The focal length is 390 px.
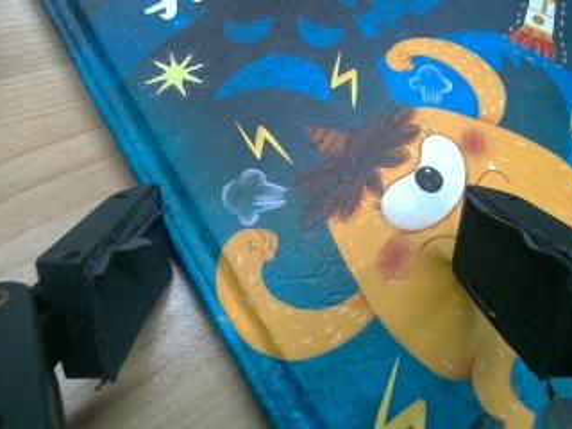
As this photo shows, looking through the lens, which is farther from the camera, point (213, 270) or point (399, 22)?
point (399, 22)

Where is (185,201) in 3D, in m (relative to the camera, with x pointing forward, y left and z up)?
(0.097, 0.025, 0.003)

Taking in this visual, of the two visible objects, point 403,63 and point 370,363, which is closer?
point 370,363

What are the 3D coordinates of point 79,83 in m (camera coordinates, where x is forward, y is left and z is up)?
(0.121, 0.064, 0.041)

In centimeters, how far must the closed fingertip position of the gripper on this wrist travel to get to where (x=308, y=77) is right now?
4.6

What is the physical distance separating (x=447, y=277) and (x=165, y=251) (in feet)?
0.230

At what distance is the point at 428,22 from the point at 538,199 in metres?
0.080

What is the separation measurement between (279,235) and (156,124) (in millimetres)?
45

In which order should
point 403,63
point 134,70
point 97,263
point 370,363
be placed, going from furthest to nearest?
point 403,63 → point 134,70 → point 370,363 → point 97,263

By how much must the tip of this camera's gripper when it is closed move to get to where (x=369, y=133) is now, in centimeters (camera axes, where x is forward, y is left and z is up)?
(0.3, -1.4, 2.6)

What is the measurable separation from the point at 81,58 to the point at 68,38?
13 millimetres

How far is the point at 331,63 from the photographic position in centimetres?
12.7

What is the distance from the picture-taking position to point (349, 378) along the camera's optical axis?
86 mm

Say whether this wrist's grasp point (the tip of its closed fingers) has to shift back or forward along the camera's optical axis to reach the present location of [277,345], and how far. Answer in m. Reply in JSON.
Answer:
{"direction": "back", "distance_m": 0.025}

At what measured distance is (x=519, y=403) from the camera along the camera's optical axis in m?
0.089

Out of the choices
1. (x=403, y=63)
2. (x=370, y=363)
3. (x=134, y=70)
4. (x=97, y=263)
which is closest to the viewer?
(x=97, y=263)

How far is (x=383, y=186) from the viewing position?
4.21 inches

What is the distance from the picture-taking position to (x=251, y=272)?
92 mm

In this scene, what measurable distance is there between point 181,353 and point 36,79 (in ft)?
0.314

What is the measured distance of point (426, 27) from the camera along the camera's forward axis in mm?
145

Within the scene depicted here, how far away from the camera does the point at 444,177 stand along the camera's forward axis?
0.111 m

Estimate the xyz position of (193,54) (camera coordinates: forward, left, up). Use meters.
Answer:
(0.119, 0.028, 0.049)

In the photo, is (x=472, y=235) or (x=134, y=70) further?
(x=134, y=70)

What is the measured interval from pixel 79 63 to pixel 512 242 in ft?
0.425

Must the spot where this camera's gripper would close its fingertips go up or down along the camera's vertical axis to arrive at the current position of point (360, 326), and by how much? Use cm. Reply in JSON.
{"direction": "down", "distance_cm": 2.4}

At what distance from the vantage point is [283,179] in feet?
0.337

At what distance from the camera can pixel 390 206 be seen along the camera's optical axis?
0.105 m
